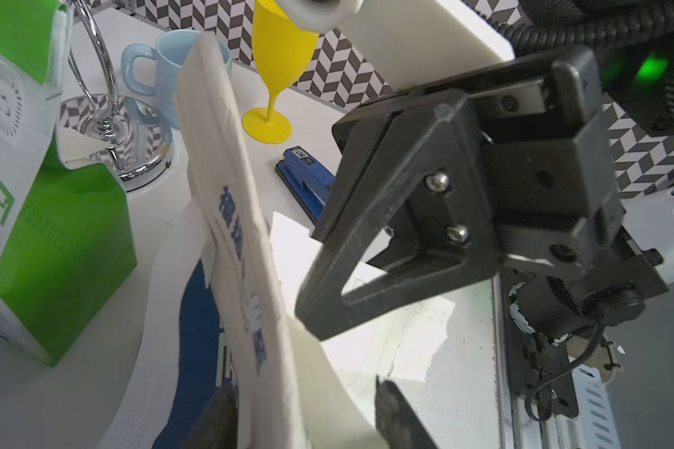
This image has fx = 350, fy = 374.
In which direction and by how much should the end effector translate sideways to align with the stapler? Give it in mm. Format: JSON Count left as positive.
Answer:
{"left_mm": -16}
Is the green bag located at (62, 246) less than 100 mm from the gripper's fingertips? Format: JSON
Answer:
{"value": false}
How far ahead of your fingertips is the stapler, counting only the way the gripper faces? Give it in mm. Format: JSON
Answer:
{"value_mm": 336}
